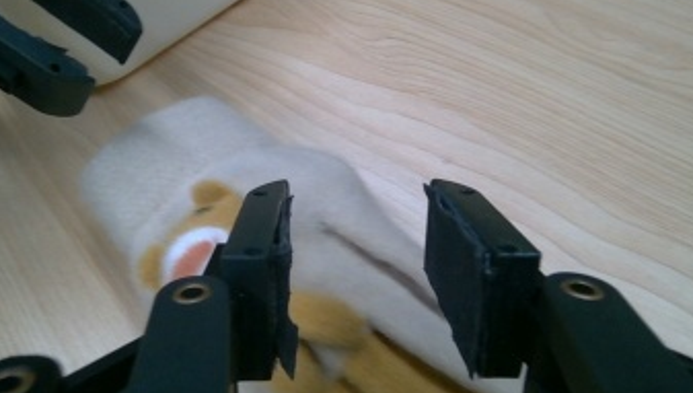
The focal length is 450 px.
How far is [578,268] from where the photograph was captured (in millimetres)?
180

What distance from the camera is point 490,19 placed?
263 millimetres

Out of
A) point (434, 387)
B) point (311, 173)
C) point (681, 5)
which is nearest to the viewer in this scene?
point (434, 387)

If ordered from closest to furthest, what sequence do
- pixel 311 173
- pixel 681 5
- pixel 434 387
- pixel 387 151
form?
pixel 434 387, pixel 311 173, pixel 387 151, pixel 681 5

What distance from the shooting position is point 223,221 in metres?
0.127

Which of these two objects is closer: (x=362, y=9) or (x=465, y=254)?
(x=465, y=254)

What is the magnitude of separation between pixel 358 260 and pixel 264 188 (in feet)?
0.214

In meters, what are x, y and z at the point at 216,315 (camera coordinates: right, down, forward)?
(-0.018, 0.017, 0.061)

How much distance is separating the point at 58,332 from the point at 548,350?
19.3cm

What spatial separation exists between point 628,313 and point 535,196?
14.2cm

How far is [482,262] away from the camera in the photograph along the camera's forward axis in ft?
0.240

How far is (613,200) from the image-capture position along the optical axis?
19.5cm

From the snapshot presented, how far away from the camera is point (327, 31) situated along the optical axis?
270 millimetres

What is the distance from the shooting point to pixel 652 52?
23.8cm

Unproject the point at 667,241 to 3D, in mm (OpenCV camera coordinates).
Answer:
(126, 18, 184)

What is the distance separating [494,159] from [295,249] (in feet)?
0.360

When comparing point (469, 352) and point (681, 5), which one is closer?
point (469, 352)

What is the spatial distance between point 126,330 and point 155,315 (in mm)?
142

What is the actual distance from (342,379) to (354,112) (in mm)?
140

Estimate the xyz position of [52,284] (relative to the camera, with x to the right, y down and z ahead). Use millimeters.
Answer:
(-133, 40, 195)

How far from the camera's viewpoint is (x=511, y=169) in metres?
0.207

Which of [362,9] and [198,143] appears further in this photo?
[362,9]

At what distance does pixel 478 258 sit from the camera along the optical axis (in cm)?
7.4
